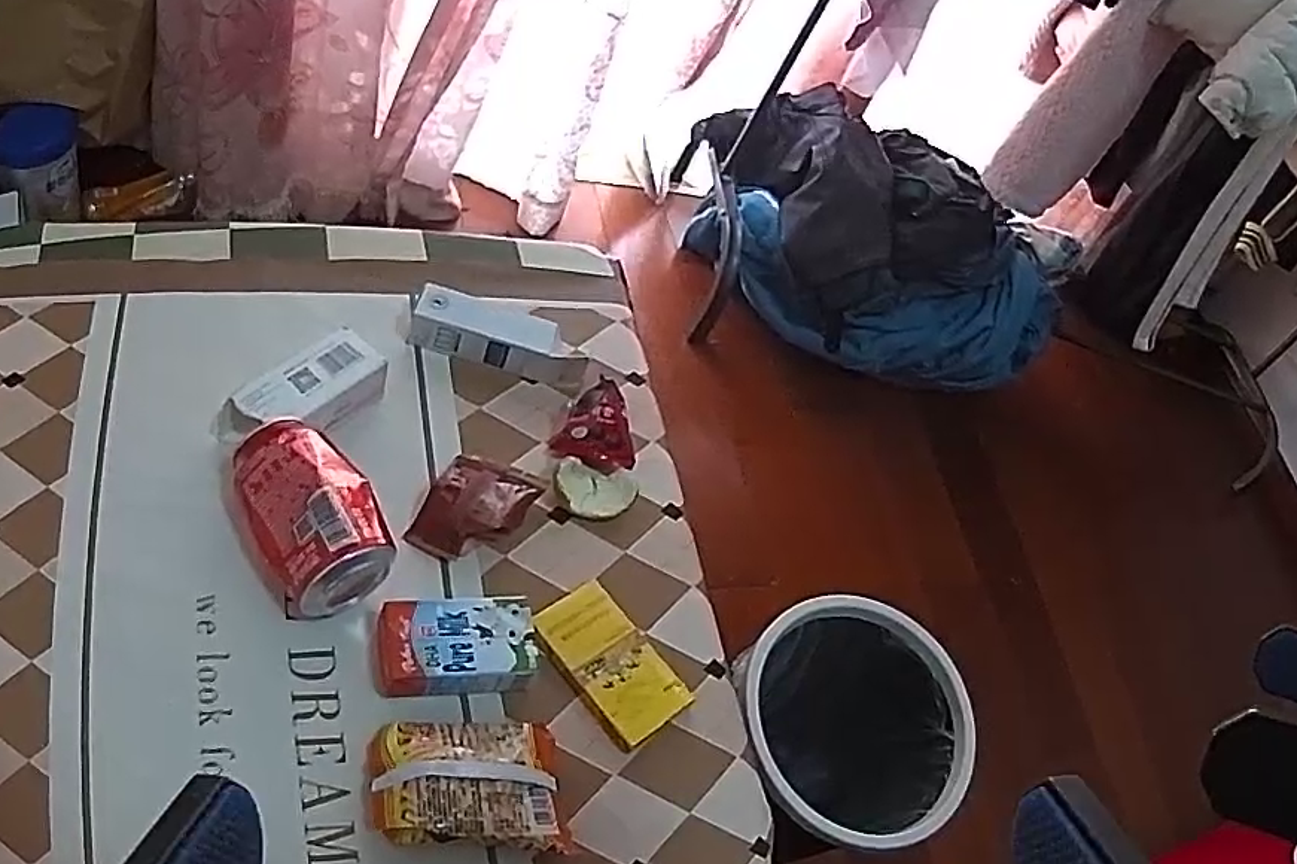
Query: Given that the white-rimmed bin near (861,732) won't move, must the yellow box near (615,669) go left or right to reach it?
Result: Right.
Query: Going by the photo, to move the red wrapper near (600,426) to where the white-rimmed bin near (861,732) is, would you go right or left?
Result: Right.
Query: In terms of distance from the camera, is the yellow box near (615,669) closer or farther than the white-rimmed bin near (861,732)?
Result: Closer.
